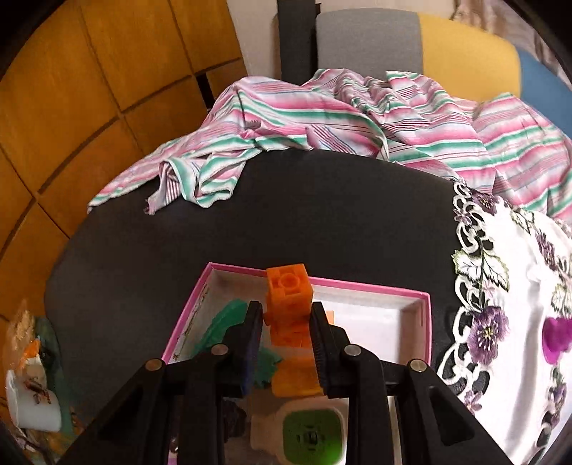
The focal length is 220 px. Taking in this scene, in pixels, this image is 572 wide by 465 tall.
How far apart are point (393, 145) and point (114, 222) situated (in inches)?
22.92

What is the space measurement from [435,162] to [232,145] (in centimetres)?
37.2

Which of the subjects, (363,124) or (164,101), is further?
(164,101)

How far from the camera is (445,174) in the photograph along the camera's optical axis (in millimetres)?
297

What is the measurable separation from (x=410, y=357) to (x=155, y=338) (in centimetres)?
23.0

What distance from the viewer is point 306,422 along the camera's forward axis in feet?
0.30

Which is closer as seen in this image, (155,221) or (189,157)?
(155,221)

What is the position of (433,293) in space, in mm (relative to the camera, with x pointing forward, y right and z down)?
(154, 128, 37)

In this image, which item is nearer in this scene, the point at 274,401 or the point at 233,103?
the point at 274,401

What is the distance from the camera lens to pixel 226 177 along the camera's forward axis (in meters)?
0.30

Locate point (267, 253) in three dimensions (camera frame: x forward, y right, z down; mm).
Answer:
(219, -17, 4)

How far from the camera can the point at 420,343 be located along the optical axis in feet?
0.39

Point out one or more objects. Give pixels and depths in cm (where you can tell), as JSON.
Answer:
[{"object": "floral embroidered cloth", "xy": [501, 286]}, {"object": "striped cloth", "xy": [322, 114], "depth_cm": 36.1}, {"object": "orange block", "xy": [288, 300], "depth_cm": 10.6}]

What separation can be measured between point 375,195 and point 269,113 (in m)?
0.29

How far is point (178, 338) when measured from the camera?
0.16 m

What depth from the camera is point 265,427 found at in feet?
0.40

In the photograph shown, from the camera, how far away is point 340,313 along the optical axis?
0.16 metres

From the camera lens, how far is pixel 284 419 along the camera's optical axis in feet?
0.32
